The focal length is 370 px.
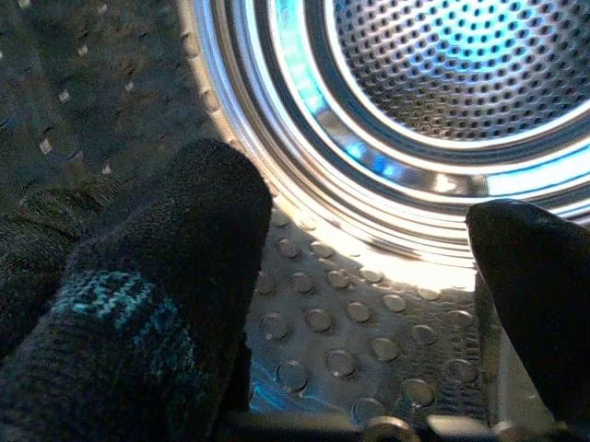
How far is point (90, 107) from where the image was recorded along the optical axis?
320mm

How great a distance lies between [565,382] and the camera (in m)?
0.071

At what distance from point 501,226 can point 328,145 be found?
383mm

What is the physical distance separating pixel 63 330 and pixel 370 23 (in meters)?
0.466

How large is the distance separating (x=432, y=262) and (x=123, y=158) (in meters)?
0.331

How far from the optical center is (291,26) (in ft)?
1.441

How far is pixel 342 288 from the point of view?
374mm

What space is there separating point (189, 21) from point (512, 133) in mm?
382

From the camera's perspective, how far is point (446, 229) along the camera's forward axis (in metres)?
0.421

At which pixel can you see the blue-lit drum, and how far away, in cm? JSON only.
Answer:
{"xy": [442, 74], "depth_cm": 42.8}

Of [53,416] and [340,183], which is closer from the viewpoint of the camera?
[53,416]

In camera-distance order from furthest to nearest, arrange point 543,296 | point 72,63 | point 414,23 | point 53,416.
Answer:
point 414,23 → point 72,63 → point 543,296 → point 53,416

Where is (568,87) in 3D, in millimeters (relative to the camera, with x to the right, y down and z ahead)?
(284, -135, 386)

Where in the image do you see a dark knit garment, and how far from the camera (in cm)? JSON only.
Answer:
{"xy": [138, 323], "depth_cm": 5.6}

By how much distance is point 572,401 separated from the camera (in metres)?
0.068

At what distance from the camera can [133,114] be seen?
36.3 cm

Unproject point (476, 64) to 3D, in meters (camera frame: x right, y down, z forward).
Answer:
(0.202, -0.170, 0.414)

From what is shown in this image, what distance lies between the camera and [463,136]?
0.437 meters
